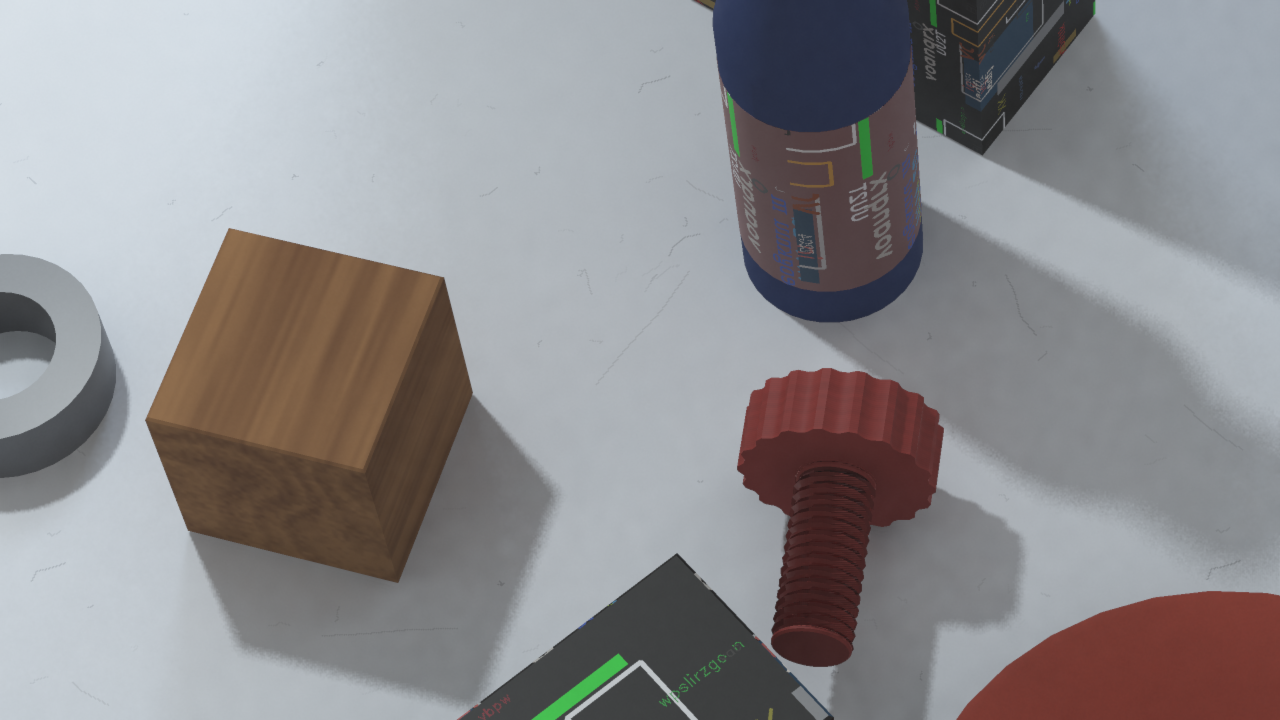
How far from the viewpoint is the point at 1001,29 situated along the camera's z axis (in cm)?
103.1

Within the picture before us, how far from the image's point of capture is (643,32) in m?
1.095

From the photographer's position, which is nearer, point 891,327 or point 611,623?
point 611,623

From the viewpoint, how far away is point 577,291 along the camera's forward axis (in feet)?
3.463

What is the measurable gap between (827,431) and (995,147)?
4.98 inches

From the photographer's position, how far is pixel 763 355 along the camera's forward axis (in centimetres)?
104.1

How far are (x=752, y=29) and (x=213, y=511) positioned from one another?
0.183 m

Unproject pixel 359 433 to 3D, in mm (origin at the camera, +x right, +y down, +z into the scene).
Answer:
(-66, 17, 974)

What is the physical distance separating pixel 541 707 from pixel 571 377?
14.7 cm

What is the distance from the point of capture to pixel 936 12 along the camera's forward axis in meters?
1.023

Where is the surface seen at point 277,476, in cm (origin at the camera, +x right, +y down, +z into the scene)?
(-8.6, 2.8, 98.6)

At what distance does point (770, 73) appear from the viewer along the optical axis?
37.67 inches

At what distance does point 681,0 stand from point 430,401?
0.502 ft

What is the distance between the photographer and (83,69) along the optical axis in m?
1.106

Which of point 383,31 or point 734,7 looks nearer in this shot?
point 734,7

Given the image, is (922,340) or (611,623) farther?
(922,340)

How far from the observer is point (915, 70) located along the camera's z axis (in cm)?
105.2
